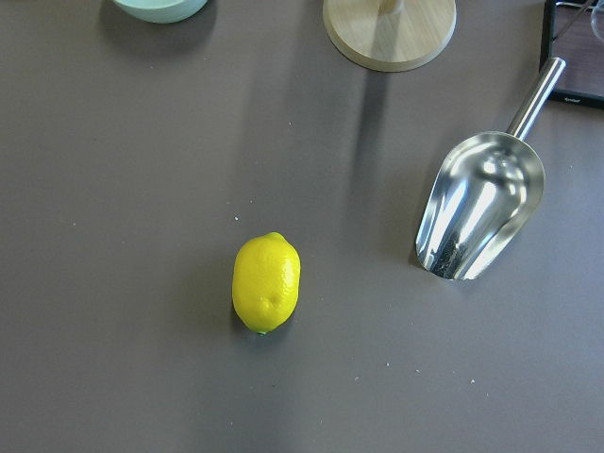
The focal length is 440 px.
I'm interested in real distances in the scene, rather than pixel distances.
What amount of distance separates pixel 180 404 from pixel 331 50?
404 millimetres

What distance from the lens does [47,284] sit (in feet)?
1.426

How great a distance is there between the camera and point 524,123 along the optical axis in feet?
1.386

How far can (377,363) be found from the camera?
1.375 feet

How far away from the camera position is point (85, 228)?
1.467 ft

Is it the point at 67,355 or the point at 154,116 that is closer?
the point at 67,355

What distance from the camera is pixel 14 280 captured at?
0.435 metres

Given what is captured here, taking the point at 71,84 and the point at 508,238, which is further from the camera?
the point at 71,84

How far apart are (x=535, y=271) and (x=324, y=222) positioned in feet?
0.715

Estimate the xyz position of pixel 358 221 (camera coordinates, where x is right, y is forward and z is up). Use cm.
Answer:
(5.7, 45.0, 0.4)

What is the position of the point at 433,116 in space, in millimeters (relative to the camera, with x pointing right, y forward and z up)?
(142, 476, 118)

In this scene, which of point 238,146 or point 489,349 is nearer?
point 489,349

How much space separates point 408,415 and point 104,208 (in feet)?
1.197

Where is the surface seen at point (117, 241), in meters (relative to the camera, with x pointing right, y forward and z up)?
(-0.189, 0.445, -0.016)

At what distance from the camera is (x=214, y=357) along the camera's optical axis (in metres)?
0.420

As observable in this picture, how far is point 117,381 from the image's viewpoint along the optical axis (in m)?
0.415

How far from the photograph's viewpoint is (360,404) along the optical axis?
1.348 feet

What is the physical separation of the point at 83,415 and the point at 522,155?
1.590 ft

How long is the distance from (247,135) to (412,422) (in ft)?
1.085

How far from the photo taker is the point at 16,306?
0.429 metres

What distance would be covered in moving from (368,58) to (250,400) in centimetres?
37.5
